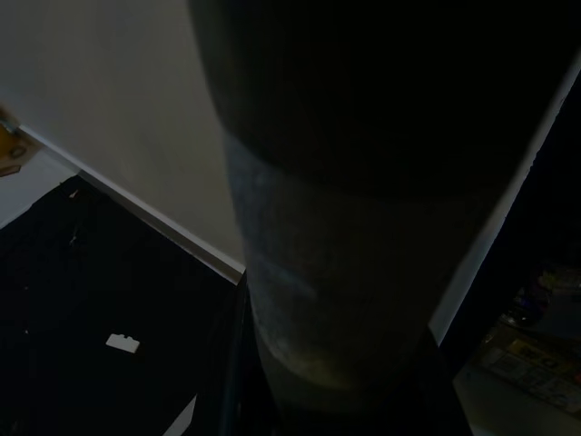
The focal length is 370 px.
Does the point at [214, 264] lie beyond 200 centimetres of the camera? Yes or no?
no
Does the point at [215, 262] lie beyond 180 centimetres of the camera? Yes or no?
no
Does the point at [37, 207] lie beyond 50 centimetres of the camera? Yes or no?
yes
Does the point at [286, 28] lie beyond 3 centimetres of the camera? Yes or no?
yes
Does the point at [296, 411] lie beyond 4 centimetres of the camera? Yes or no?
yes
